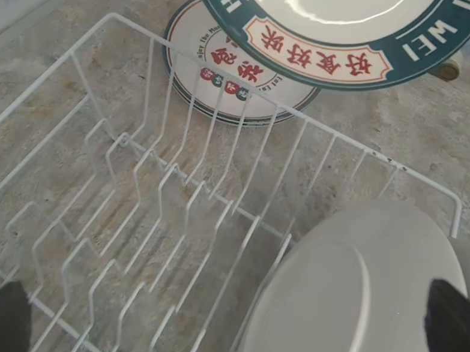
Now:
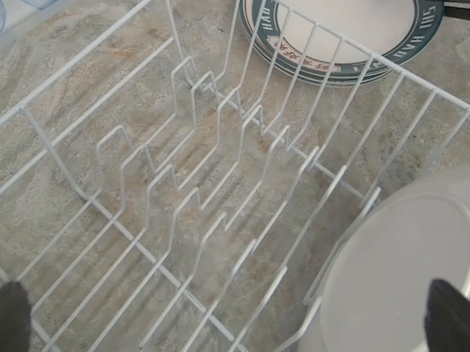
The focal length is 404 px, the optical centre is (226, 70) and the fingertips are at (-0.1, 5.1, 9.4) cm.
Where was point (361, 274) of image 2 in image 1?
[275, 325]
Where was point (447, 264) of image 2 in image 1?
[343, 309]
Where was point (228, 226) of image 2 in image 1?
[154, 284]
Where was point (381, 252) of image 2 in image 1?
[292, 301]
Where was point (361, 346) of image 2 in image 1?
out of view
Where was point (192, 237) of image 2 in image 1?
[118, 301]
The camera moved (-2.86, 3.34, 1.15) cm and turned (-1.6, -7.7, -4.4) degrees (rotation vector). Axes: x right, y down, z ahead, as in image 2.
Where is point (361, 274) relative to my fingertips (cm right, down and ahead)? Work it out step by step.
In image 1: (275, 325)
Lens distortion: small
Without the rotation = (275, 325) rotated by (1.6, 7.7, 4.4) degrees = (310, 320)
Parallax in x = 310 − 361 = -51 px
Pixels from centre = 310 − 226 = 84 px
Depth = (focal length × move right − pixels from centre × move ahead) ÷ parallax = (404 × (-2.86) − 84 × 1.15) ÷ (-51) = (-1155.44 − 96.6) ÷ (-51) = -1252.04 ÷ (-51) = 24.5 cm
Right of the camera ≈ 8.2 cm
Down from the camera ≈ 11.6 cm
From the fingertips = (right, down, depth) − fingertips = (8.2, 11.6, 24.5) − (-0.1, 5.1, 9.4) = (8.3, 6.5, 15.1) cm
Is that point where the fingertips would close? no
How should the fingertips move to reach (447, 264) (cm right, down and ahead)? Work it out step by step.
In image 1: (343, 309)
Lens distortion: small
Without the rotation = (343, 309) rotated by (1.6, 7.7, 4.4) degrees = (383, 315)
Parallax in x = 383 − 447 = -64 px
Pixels from centre = 383 − 226 = 157 px
Depth = (focal length × move right − pixels from centre × move ahead) ÷ parallax = (404 × (-2.86) − 157 × 1.15) ÷ (-64) = (-1155.44 − 180.55) ÷ (-64) = -1335.99 ÷ (-64) = 20.9 cm
Right of the camera ≈ 11.5 cm
Down from the camera ≈ 9.4 cm
From the fingertips = (right, down, depth) − fingertips = (11.5, 9.4, 20.9) − (-0.1, 5.1, 9.4) = (11.6, 4.3, 11.5) cm
Is that point where the fingertips would close? no
